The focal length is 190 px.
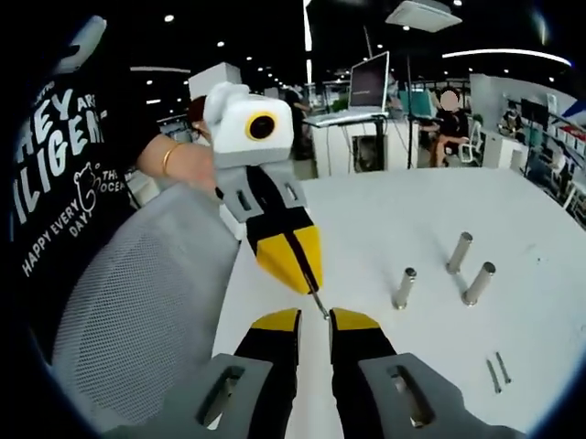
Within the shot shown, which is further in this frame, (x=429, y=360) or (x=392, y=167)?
(x=392, y=167)

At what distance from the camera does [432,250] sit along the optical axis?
0.264 m

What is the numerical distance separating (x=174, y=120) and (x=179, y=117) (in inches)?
4.50

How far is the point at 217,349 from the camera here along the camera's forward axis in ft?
0.589

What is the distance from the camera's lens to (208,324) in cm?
24.1

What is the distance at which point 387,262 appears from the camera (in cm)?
26.4

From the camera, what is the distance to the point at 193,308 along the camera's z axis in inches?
9.22

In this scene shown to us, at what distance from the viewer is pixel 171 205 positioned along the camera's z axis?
0.864 feet

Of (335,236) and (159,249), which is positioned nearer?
(159,249)

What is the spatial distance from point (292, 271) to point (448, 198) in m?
0.449

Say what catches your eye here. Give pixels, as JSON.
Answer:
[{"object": "thin cotter pin", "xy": [318, 302]}]

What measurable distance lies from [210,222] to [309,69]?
479.8 cm

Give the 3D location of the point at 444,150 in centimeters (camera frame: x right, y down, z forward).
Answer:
(155.9, -81.3, 164.9)

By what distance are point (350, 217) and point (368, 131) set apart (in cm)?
175.0

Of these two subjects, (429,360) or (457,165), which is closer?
(429,360)

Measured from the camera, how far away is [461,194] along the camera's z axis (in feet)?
1.269

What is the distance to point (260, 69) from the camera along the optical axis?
3384 millimetres

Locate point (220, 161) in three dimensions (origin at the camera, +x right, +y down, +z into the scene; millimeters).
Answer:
(-75, -54, 153)
